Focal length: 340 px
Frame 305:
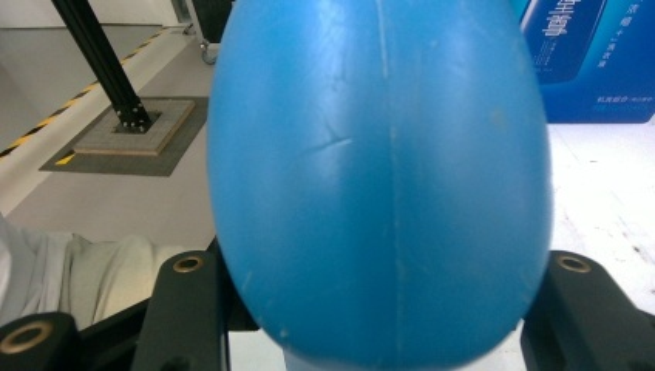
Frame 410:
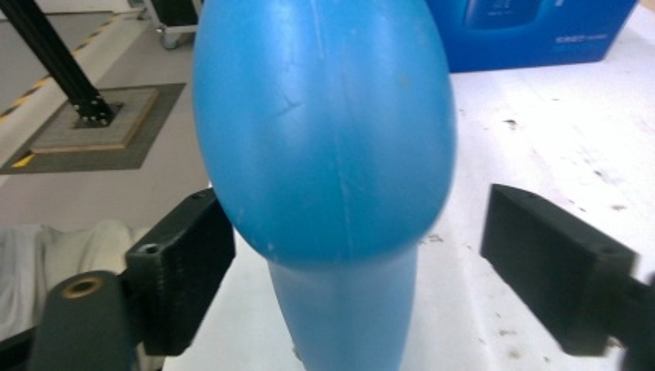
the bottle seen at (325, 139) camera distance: 6.6 cm
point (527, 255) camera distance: 8.2 cm
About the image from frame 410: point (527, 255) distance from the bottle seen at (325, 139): 5.8 cm
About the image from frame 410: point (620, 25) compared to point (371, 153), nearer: Point (371, 153)
